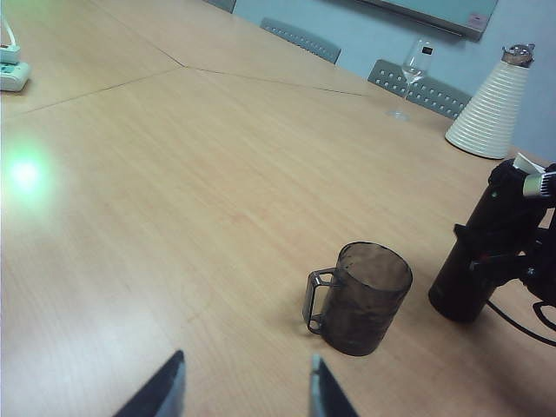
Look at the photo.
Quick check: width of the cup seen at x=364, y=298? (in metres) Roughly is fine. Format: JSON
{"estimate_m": 0.09}
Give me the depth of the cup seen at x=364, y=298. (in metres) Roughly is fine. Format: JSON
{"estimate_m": 0.37}
